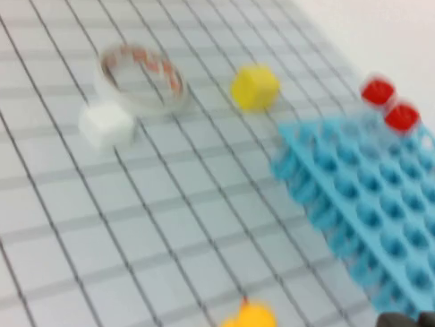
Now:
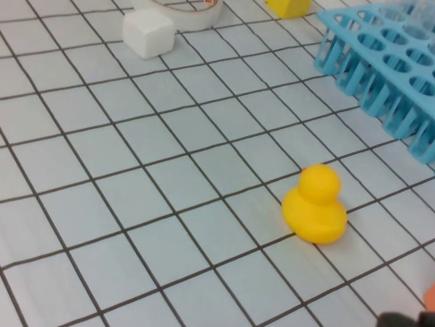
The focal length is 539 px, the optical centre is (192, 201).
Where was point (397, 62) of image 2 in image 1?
[348, 186]
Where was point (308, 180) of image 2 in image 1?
[246, 321]
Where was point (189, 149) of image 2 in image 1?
[130, 258]
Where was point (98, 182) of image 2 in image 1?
[29, 305]
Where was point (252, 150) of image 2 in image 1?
[196, 267]
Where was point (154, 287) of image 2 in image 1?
out of view
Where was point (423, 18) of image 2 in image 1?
[377, 140]
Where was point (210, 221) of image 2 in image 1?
out of view
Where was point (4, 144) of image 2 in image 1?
out of view
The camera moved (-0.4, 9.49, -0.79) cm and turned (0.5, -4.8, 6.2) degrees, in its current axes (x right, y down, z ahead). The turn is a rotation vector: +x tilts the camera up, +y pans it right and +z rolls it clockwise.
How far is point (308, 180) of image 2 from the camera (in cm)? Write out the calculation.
Same point in image 1: (246, 321)
Lens distortion: small
Corrected for the turn = (246, 321) rotated by (-0.5, 4.8, -6.2) degrees = (305, 318)
Shift in y = 318 − 180 = 138 px
Pixels from centre = 318 − 201 = 117 px
Depth = (focal length × move down − pixels from centre × move ahead) / shift = (539 × 9.49 − 117 × (-0.79)) / 138 = (5115.11 − (-92.43)) / 138 = 5207.54 / 138 = 37.7 cm
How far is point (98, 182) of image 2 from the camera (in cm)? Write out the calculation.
Same point in image 1: (29, 305)
Lens distortion: small
Corrected for the turn = (29, 305) rotated by (-0.5, 4.8, -6.2) degrees = (89, 322)
Shift in y = 322 − 182 = 140 px
Pixels from centre = 322 − 201 = 121 px
Depth = (focal length × move down − pixels from centre × move ahead) / shift = (539 × 9.49 − 121 × (-0.79)) / 140 = (5115.11 − (-95.59)) / 140 = 5210.7 / 140 = 37.2 cm
